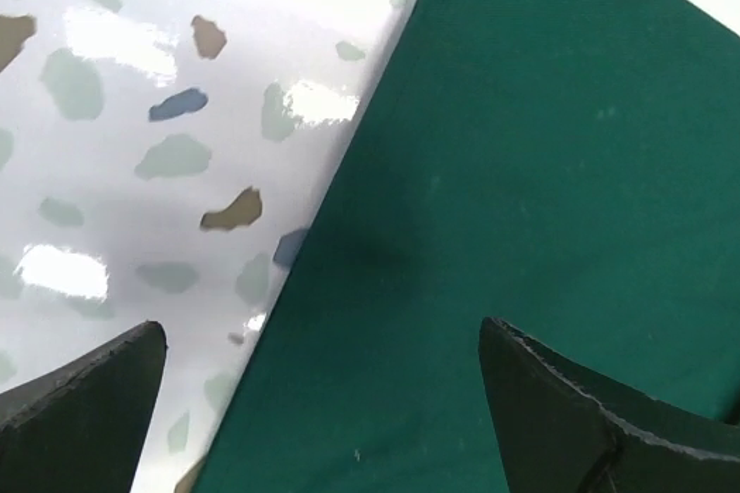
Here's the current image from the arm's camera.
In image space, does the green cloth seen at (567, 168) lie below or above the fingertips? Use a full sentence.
The green cloth seen at (567, 168) appears above the fingertips in the picture.
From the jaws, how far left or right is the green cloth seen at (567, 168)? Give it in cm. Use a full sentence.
Laterally, the green cloth seen at (567, 168) lies away from the gripper tips by 7.8 centimeters right.
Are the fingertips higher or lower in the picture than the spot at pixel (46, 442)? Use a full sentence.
In the picture, the fingertips appear higher than the spot at pixel (46, 442).
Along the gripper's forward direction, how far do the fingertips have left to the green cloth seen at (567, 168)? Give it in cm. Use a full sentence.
Ignoring sideways offset, the green cloth seen at (567, 168) is ahead of the fingertips along the gripper's pointing direction by 5.4 centimeters.
